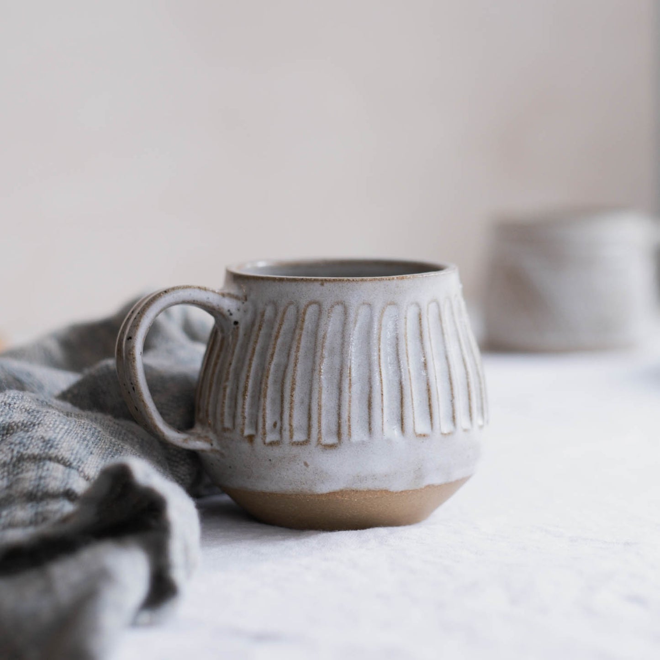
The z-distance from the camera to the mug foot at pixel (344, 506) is 43 cm.
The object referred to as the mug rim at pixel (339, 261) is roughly 8 cm long.
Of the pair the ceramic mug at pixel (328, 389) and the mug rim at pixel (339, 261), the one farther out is the mug rim.
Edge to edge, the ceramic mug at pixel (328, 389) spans 12 cm.
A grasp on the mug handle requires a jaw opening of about 3 cm.
